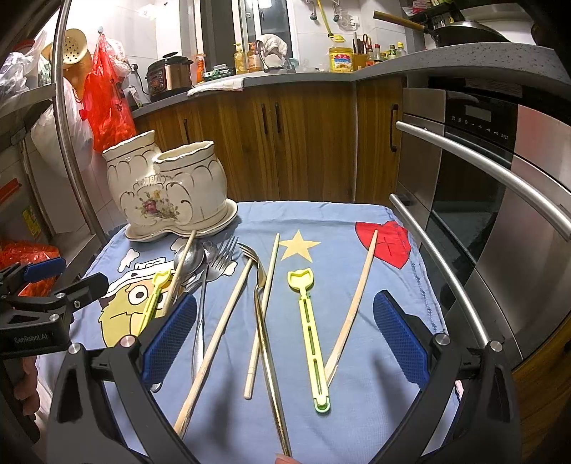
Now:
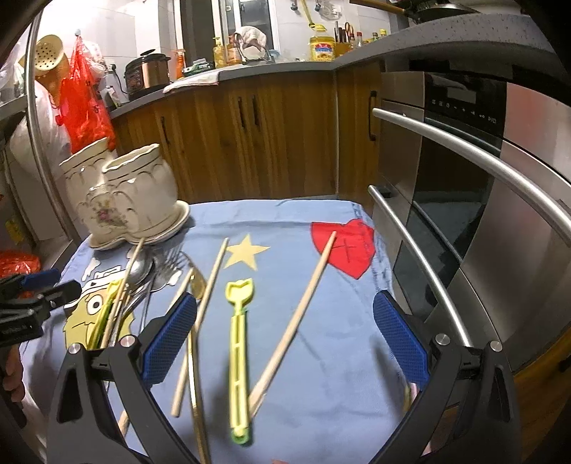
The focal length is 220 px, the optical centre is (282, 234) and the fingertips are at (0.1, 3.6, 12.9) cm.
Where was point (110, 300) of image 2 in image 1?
[158, 290]
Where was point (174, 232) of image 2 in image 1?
[223, 227]
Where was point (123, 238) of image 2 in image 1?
[168, 230]
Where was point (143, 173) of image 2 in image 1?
[201, 167]
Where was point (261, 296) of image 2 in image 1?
[319, 284]
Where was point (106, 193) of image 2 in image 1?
[158, 184]
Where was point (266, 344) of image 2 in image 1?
[331, 325]
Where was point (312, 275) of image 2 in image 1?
[363, 266]
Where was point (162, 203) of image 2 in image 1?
[216, 199]
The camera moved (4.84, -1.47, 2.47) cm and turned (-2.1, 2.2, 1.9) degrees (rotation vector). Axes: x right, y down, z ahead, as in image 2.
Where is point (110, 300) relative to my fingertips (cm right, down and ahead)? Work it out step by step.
In image 1: (158, 290)
Lens distortion: too large to triangulate
Estimated depth ~ 17.7 cm
Right of the camera ~ -18.8 cm
Down from the camera ~ 7.2 cm
Offset = (right, down, depth) - fingertips = (-18.8, 7.2, 17.7) - (0.1, 3.6, 12.9) = (-18.9, 3.6, 4.8) cm
Between the fingers? no
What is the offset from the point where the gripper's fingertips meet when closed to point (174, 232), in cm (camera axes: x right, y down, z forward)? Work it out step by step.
In image 1: (223, 227)
Lens distortion: too large to triangulate
Estimated depth ~ 25.4 cm
Right of the camera ~ -13.6 cm
Down from the camera ~ -0.2 cm
Offset = (right, down, depth) - fingertips = (-13.6, -0.2, 25.4) - (0.1, 3.6, 12.9) = (-13.7, -3.8, 12.5) cm
Between the fingers? no
